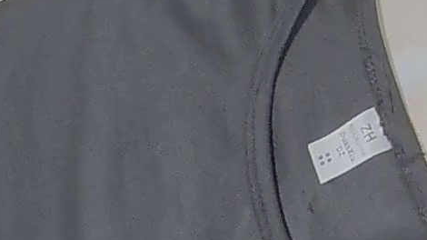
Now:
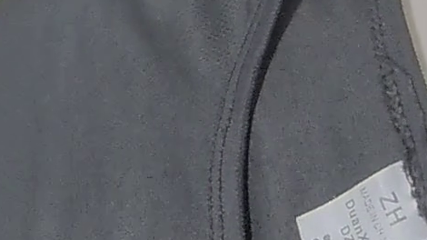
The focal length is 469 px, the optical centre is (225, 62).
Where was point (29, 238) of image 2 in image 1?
[78, 177]
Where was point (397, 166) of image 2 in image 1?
[372, 110]
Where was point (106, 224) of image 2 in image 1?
[158, 159]
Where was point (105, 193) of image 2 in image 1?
[156, 137]
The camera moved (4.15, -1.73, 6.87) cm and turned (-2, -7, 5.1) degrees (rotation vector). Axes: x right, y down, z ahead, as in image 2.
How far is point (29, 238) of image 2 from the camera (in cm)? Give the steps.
Match in image 1: (78, 177)
Lens distortion: too large to triangulate
Depth: about 18.9 cm
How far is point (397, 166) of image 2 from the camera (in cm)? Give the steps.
Match in image 1: (372, 110)
Lens distortion: too large to triangulate
Depth: about 10.7 cm
